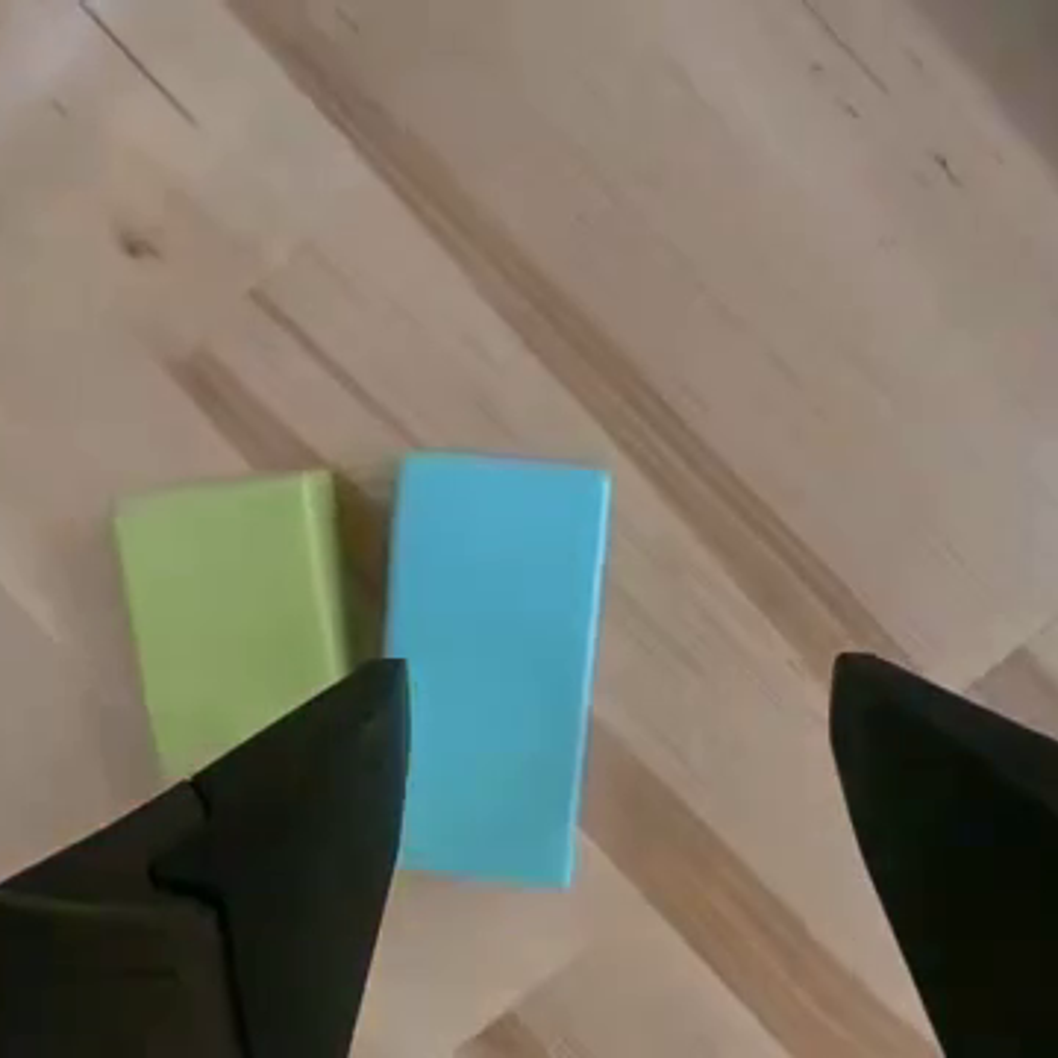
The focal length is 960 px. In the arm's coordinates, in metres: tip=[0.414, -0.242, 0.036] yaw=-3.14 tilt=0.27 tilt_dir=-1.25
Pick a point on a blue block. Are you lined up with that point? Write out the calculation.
Blue block: at (498, 662)
Going straight down, the gripper lands at: (633, 626)
Offset right in the picture ≈ -0.019 m
Offset up in the picture ≈ -0.002 m
Picture right, in the arm's axes = (cos(yaw), sin(yaw)) = (cos(-3.14), sin(-3.14)) = (-1.000, -0.002)
Picture up, in the arm's axes = (-sin(yaw), cos(yaw)) = (0.002, -1.000)
Move = offset right × picture right + offset up × picture up = -0.019 × (-1.000, -0.002) + (-0.002) × (0.002, -1.000) = (0.019, 0.002) m
New position = tip + move = (0.414, -0.242) + (0.019, 0.002) = (0.433, -0.240) m
Distance to move = √(0.019² + 0.002²) = 0.019 m
Lined up (within 0.02 m)? 0.019 < 0.02, so yes
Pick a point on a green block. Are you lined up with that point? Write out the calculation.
Green block: at (233, 615)
Going straight down, the gripper lands at: (633, 626)
Offset right in the picture ≈ -0.056 m
Offset up in the picture ≈ 0.004 m
Picture right, in the arm's axes = (cos(yaw), sin(yaw)) = (cos(-3.14), sin(-3.14)) = (-1.000, -0.002)
Picture up, in the arm's axes = (-sin(yaw), cos(yaw)) = (0.002, -1.000)
Move = offset right × picture right + offset up × picture up = -0.056 × (-1.000, -0.002) + 0.004 × (0.002, -1.000) = (0.056, -0.004) m
New position = tip + move = (0.414, -0.242) + (0.056, -0.004) = (0.470, -0.246) m
Distance to move = √(0.056² + (-0.004)²) = 0.056 m
Lined up (within 0.02 m)? 0.056 ≥ 0.02, so no
